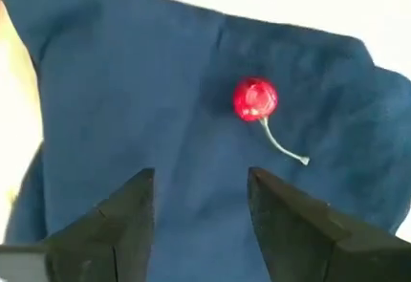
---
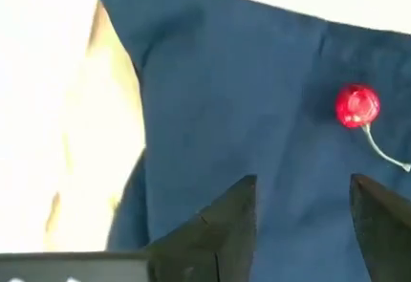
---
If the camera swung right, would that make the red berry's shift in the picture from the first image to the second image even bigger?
no
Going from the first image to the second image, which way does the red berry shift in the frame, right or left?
right
